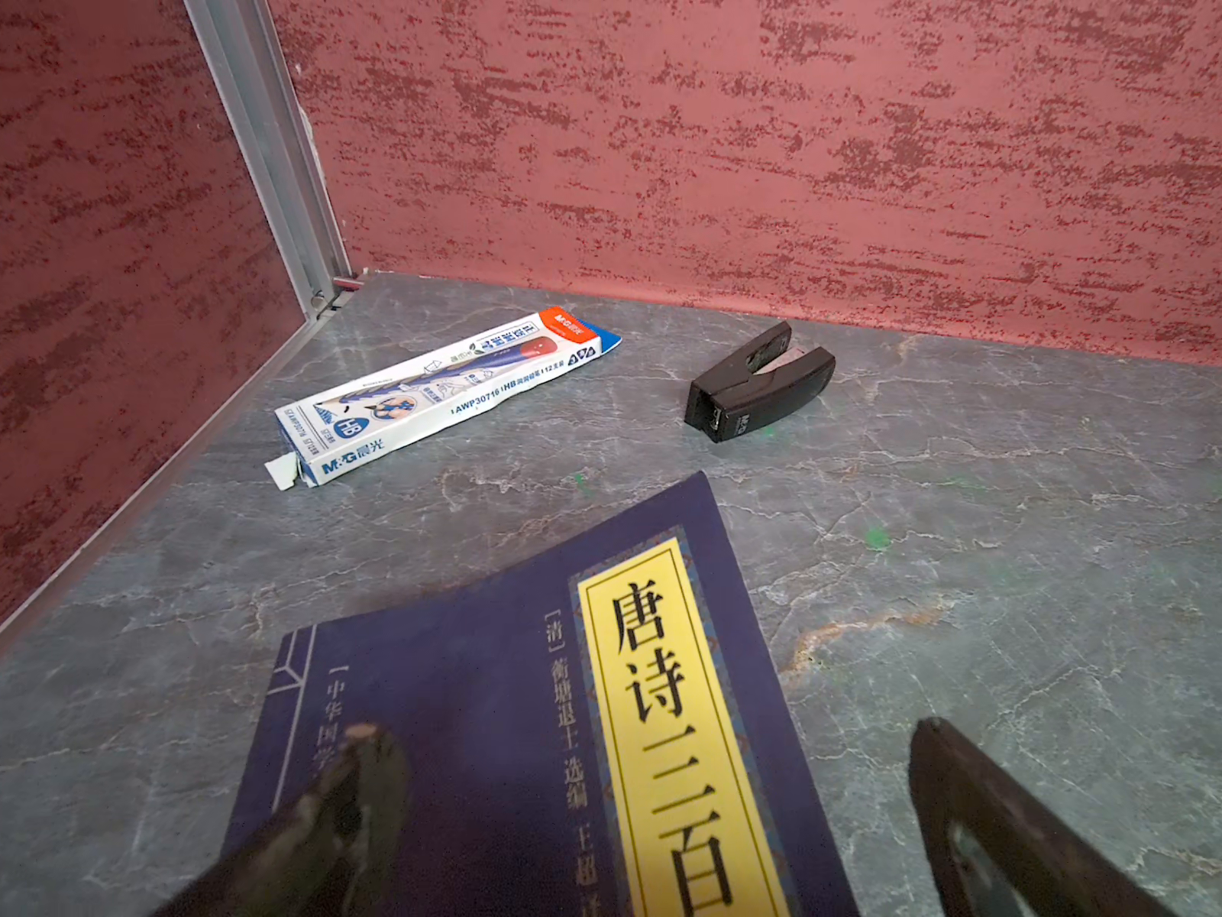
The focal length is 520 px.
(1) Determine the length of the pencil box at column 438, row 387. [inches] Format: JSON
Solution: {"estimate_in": 7.3}
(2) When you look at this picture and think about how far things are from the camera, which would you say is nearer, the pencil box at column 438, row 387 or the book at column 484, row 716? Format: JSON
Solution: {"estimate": "book"}
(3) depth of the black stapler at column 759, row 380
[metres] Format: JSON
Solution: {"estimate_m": 0.309}
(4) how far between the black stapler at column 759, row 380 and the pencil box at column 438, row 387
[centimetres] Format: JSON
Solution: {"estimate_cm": 18.7}
